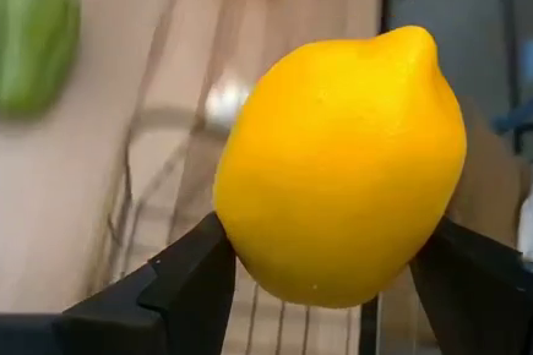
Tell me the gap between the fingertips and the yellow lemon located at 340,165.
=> Around 39 millimeters
